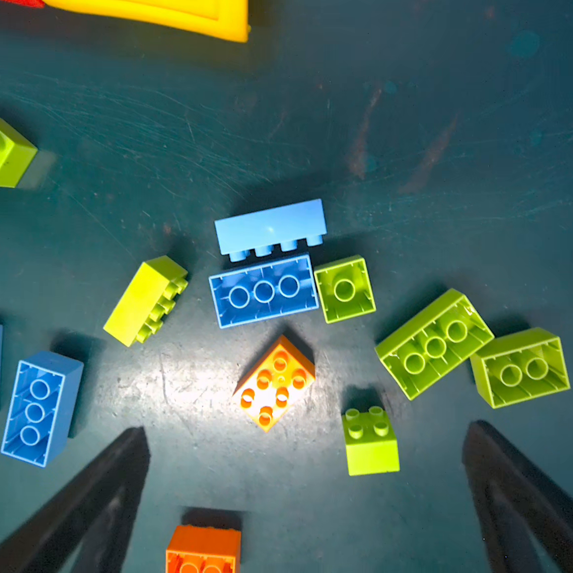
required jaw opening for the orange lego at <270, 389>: 3.3 cm
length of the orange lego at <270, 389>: 5.1 cm
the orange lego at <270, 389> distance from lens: 21.6 cm
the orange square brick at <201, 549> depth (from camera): 22.7 cm
